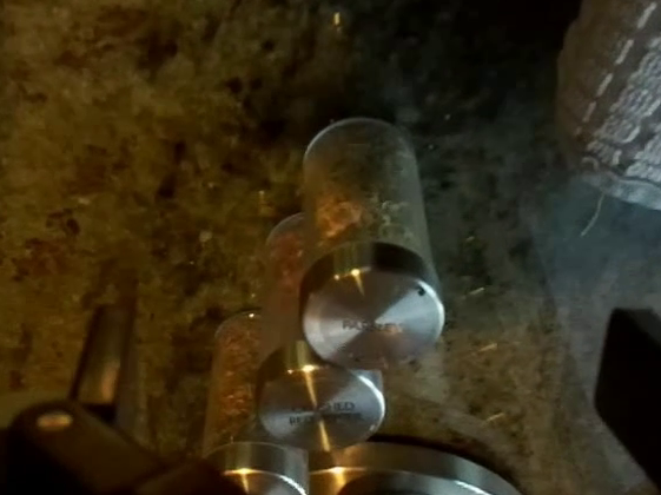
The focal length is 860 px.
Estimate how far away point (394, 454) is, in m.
0.43
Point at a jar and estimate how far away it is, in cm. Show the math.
Position in the image: (370, 298)
Edges: (307, 254), (426, 232)
Size in pixels = sqrt((426 - 307)^2 + (254 - 232)^2) = 121 px
True size ≈ 3.9 cm
Depth = focal length * true size / size in pixels = 860 * 3.9 / 121 = 27.7 cm
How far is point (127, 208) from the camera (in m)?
0.36
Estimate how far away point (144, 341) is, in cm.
41.7
